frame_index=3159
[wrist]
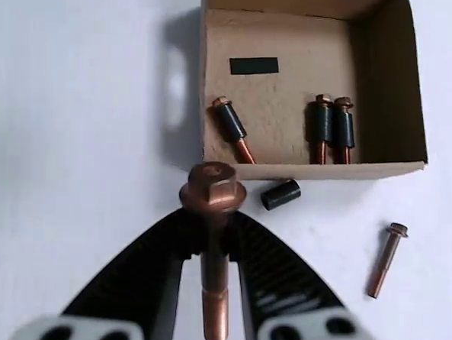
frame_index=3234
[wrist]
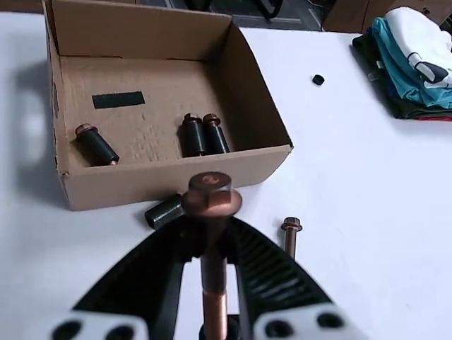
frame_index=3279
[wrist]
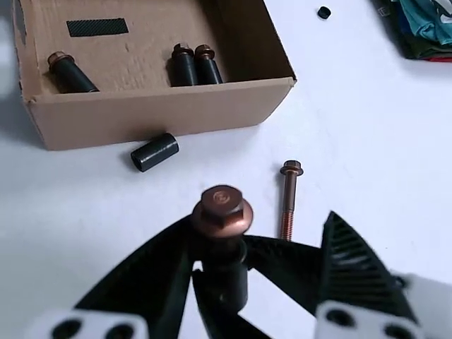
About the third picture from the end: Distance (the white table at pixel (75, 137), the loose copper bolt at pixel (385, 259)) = 31 cm
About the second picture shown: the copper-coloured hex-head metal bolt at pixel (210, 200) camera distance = 12 cm
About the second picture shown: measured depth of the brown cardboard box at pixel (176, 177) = 26 cm
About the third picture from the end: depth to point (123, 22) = 34 cm
